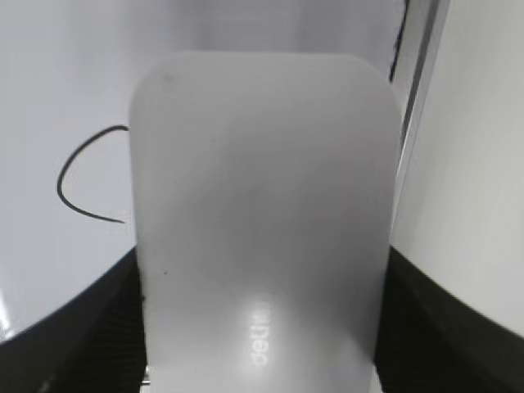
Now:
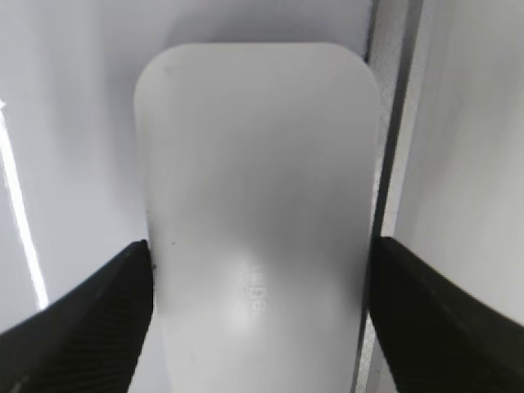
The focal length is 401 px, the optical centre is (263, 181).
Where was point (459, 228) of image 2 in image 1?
[499, 34]
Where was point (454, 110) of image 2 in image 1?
out of view
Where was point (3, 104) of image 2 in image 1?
out of view
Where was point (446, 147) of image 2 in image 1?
out of view
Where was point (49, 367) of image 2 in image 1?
on the gripper
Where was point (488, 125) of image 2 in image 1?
out of view
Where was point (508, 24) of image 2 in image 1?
out of view
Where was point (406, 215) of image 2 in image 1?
[462, 20]
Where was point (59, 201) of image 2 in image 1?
out of view
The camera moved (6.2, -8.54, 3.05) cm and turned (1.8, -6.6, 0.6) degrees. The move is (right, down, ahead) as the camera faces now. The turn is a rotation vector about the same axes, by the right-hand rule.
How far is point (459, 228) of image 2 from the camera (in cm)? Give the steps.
Match in image 1: (499, 34)
Lens distortion: small
Without the rotation = (499, 34) rotated by (-1.8, 6.6, -0.6) degrees = (561, 34)
Parallax in y = 34 - 228 = -194 px
Pixels from centre = 34 - 181 = -147 px
Depth = (focal length * move down - pixels from centre * move ahead) / parallax = (401 * (-8.54) - (-147) * 3.05) / (-194) = (-3424.54 - (-448.35)) / (-194) = -2976.19 / (-194) = 15.3 cm
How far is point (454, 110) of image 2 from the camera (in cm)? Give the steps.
Match in image 1: out of view, so can't triangulate
Estimated depth: about 13.9 cm
